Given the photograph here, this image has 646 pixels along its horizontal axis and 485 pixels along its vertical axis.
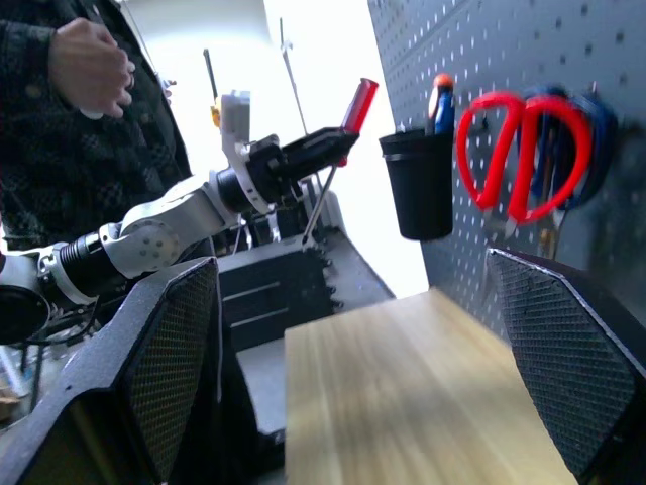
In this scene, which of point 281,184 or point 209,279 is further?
point 281,184

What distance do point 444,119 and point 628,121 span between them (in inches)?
6.92

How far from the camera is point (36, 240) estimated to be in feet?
2.30

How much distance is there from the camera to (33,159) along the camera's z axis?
0.67 m

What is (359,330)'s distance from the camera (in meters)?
0.68

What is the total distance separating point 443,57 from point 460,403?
1.272 ft

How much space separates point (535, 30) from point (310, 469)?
44.2cm

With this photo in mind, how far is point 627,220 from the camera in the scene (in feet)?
0.86

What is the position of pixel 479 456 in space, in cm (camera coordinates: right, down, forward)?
(14.8, 19.7, 36.2)

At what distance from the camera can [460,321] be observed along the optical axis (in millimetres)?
607

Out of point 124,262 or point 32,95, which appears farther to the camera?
point 32,95

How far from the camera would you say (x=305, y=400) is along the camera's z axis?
52.8 centimetres

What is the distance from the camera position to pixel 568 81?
0.28m

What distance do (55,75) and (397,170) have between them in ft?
1.46

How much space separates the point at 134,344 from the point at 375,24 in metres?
0.69

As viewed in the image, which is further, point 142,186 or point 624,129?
point 142,186

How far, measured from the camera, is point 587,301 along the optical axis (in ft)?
0.23

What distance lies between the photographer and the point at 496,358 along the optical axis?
0.49 meters

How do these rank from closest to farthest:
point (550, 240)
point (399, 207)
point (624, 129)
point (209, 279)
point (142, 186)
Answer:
point (209, 279) → point (624, 129) → point (550, 240) → point (399, 207) → point (142, 186)

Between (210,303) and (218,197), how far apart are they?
0.29 metres

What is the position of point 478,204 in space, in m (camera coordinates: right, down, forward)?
(0.112, -0.026, 0.279)

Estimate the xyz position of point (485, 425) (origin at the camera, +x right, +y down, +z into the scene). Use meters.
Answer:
(0.167, 0.185, 0.397)

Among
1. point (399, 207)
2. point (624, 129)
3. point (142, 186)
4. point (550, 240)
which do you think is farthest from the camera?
point (142, 186)
